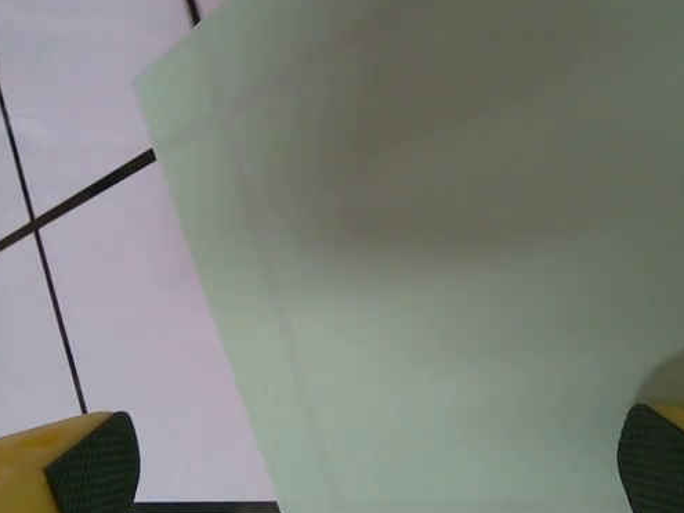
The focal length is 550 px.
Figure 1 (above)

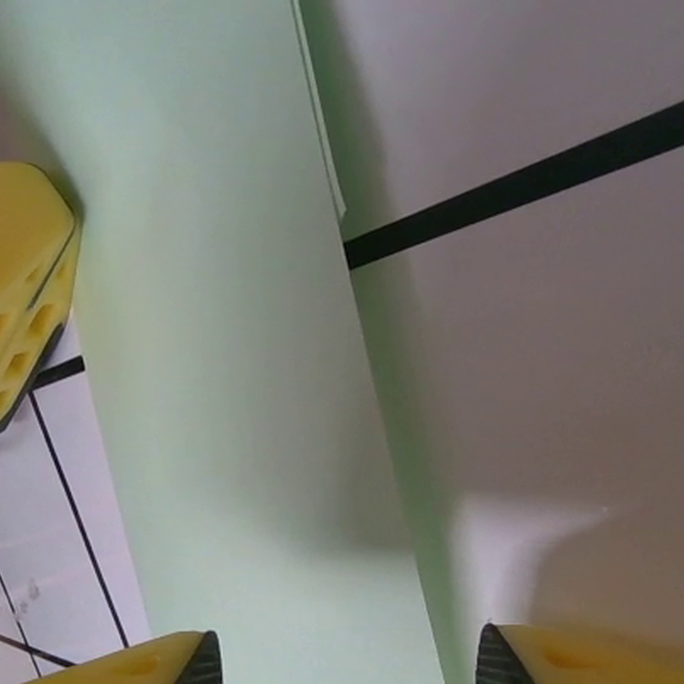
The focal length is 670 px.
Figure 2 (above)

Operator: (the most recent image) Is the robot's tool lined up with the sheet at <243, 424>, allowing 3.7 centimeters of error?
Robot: yep
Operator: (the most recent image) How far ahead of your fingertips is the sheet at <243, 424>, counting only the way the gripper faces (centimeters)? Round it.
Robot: 5 centimeters or so.
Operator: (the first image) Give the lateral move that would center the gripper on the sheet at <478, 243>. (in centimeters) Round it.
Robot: I'd say 2 centimeters right.
